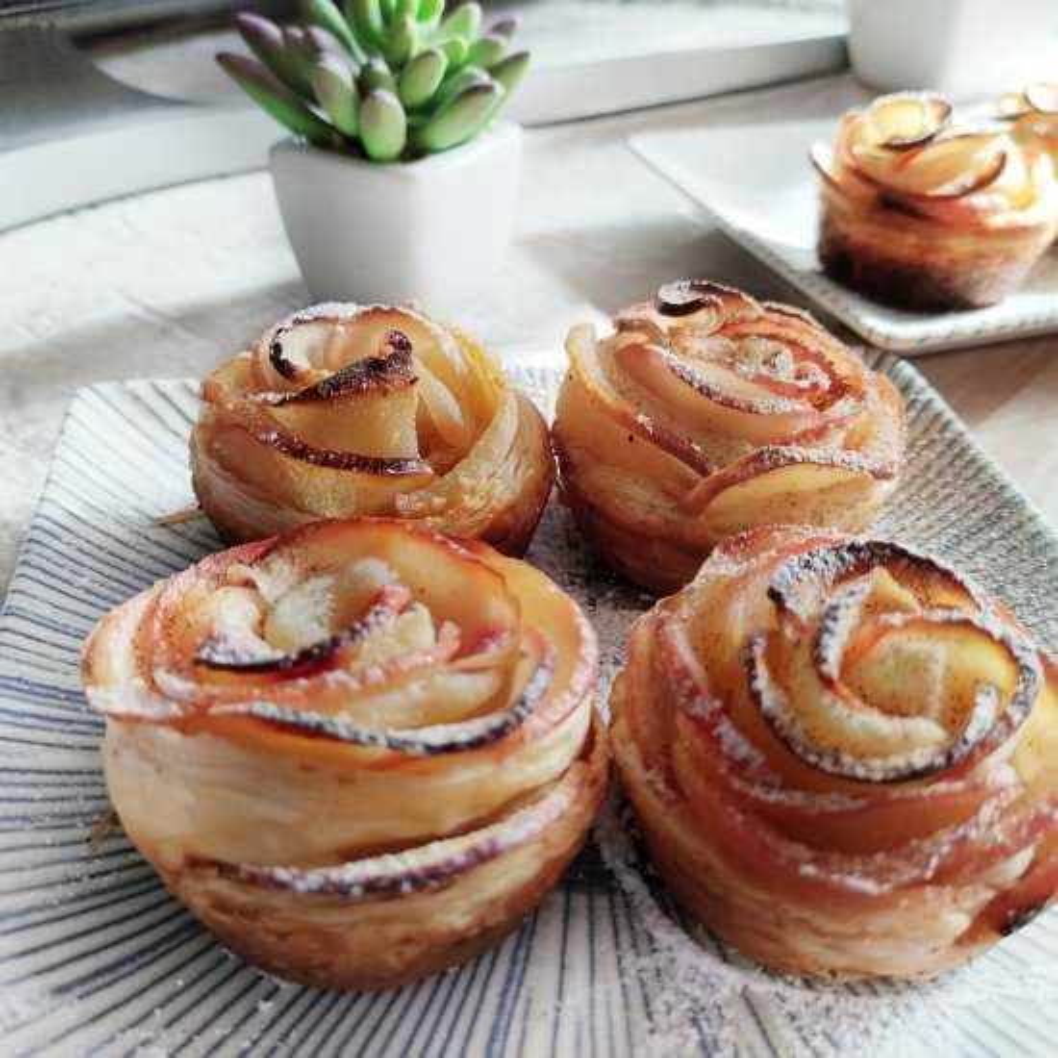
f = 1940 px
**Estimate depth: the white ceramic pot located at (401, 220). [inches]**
19

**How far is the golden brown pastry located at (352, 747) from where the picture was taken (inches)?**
11

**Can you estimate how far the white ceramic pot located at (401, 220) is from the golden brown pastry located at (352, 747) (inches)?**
9

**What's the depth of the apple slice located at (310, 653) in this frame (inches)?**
11

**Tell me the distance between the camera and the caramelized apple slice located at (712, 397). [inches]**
14

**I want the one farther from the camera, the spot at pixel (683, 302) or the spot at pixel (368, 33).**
spot at pixel (368, 33)

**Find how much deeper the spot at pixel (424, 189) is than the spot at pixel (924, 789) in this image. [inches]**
7

